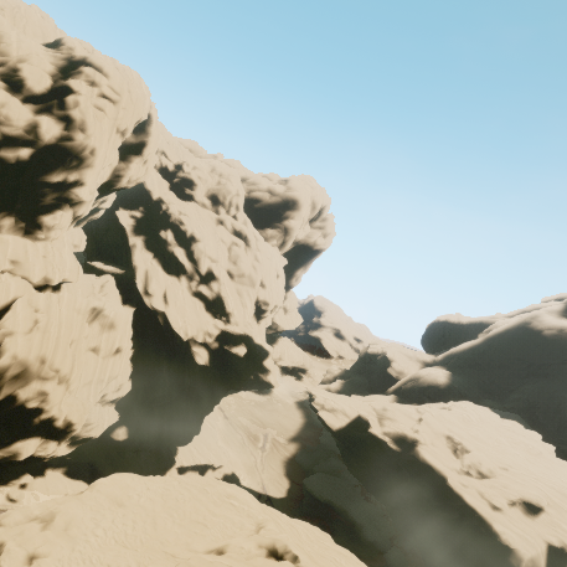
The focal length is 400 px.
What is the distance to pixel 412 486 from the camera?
44839mm

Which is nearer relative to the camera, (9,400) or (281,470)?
(9,400)

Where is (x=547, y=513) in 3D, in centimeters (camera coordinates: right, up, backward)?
(2641, -2319, -4051)

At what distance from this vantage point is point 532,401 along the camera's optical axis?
216ft

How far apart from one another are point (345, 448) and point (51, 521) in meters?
39.3

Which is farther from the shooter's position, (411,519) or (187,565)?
(411,519)

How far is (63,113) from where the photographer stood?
104 feet

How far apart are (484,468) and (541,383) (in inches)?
1219

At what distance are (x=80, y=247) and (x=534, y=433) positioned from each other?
6708 centimetres

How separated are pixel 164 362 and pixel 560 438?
5988cm

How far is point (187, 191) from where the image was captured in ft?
204

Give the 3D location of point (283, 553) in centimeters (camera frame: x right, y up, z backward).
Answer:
(-5, -1402, -1978)

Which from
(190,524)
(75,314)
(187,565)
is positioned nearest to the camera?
(187,565)

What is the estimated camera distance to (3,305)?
27949 millimetres

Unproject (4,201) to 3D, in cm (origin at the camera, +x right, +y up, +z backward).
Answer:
(-2205, 640, -3025)

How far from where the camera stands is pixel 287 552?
778 inches

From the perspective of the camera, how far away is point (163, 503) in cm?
2608

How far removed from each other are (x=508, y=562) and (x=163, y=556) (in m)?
32.0

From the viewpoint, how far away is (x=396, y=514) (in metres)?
46.8

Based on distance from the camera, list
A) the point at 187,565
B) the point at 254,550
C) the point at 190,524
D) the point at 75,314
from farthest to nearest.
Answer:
1. the point at 75,314
2. the point at 190,524
3. the point at 254,550
4. the point at 187,565

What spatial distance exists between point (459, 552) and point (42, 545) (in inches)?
1433

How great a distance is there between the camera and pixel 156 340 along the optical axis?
4709cm

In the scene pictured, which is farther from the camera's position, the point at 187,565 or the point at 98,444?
the point at 98,444
